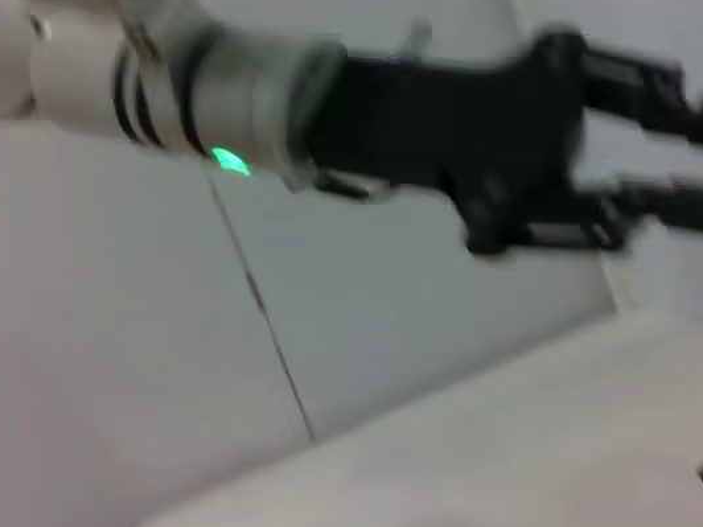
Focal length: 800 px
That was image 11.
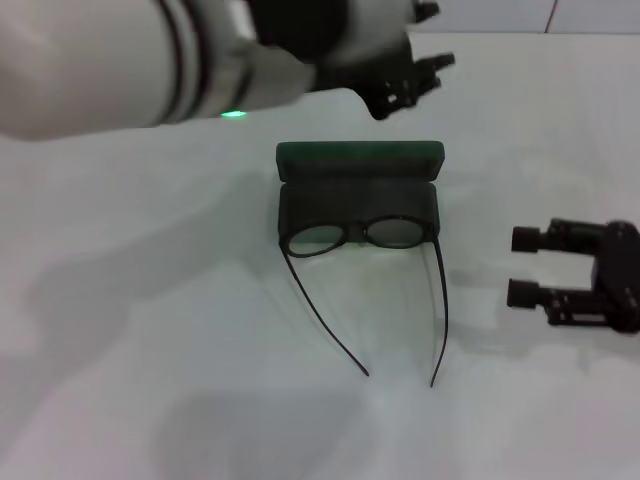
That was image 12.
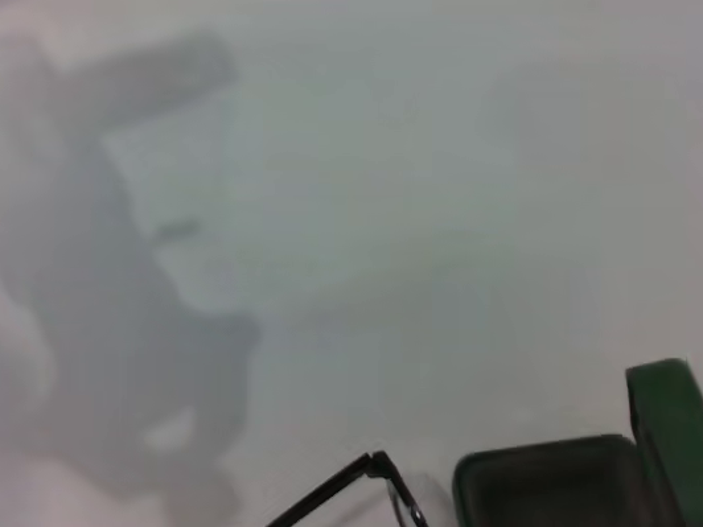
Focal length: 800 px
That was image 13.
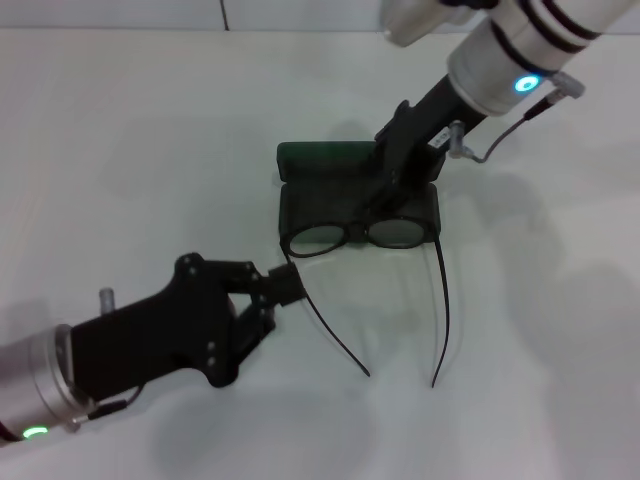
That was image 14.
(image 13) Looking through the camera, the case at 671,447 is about 21.5 cm away.
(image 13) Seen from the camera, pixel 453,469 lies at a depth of 28.3 cm.
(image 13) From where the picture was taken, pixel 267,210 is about 34.2 cm away.
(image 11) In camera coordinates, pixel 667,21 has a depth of 65.7 cm.
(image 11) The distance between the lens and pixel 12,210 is 80.4 cm.
